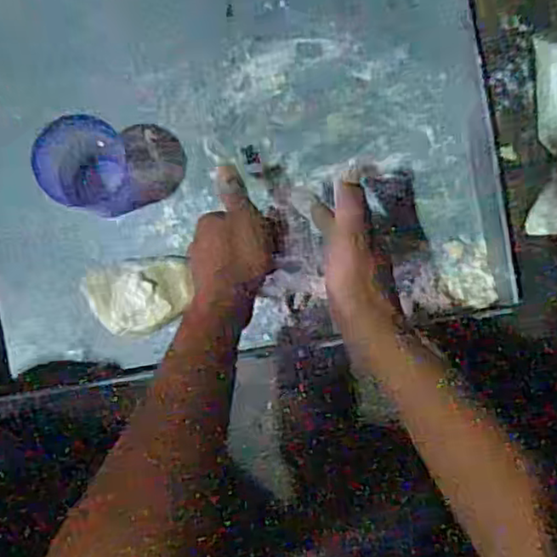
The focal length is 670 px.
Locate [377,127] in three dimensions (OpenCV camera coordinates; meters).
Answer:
(0.096, -0.145, 0.657)

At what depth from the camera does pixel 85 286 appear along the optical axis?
61.7 centimetres

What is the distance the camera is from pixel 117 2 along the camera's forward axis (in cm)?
66.4

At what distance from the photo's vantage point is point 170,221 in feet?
2.127

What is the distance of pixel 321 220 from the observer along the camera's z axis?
2.147ft

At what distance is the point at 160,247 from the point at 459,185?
295 mm

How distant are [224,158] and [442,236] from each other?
223 mm

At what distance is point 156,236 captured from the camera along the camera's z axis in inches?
25.50

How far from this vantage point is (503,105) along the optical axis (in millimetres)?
667

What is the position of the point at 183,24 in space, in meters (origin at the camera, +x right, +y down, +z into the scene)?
(-0.090, -0.242, 0.662)

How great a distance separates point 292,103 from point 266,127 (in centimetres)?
3.4

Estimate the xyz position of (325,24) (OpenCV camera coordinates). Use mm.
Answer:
(46, -247, 671)

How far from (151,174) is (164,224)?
0.157 feet

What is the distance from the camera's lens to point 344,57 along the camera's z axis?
0.667m

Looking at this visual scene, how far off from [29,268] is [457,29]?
471mm

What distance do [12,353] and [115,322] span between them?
101mm

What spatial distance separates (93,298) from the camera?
613 mm

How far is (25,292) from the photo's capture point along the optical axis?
623 millimetres
